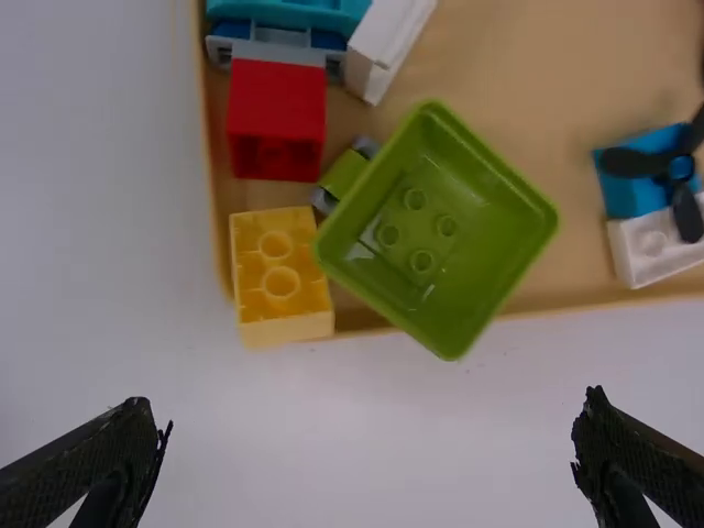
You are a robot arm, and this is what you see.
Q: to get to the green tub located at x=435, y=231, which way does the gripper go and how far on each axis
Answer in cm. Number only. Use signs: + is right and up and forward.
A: +2.8, +1.3, +8.5
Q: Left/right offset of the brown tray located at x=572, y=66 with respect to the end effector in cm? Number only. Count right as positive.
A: +9.4
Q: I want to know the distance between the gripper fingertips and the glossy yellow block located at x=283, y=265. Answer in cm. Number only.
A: 7.4
